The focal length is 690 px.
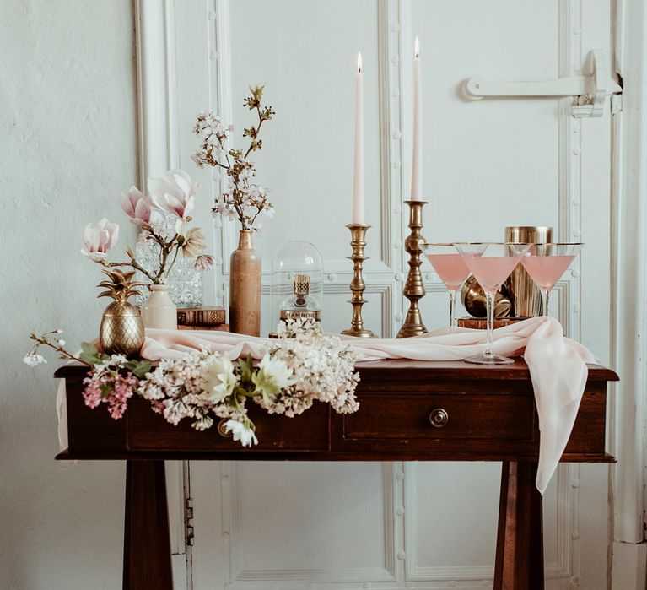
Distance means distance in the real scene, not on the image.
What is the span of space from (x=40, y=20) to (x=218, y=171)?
0.58m

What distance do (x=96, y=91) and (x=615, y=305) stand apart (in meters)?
1.45

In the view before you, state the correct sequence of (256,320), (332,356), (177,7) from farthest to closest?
(177,7) → (256,320) → (332,356)

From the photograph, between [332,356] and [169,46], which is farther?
[169,46]

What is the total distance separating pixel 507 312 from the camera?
1487mm

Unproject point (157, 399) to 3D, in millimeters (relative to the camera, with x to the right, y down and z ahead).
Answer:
(-281, 177, 1162)

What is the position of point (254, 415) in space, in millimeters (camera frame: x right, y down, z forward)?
(-123, 214, 1217)

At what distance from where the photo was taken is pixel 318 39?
177 cm

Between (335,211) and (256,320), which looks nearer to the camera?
(256,320)

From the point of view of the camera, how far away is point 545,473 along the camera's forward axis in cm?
116

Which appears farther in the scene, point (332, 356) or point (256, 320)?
point (256, 320)

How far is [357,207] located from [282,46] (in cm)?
57

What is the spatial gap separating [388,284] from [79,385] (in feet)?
2.75

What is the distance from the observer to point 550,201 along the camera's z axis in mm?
1784

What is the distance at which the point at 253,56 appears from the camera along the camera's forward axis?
1.77 metres

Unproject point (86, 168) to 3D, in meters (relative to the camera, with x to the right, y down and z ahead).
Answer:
(-0.61, -0.33, 1.77)

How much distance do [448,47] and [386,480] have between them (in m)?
1.14

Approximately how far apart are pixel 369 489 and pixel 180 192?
3.12ft

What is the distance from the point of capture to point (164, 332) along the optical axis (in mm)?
1286

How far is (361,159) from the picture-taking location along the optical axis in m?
1.49

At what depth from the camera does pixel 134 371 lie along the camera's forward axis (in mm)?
1150

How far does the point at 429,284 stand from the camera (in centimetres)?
178

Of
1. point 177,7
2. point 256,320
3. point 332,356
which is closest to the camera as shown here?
point 332,356
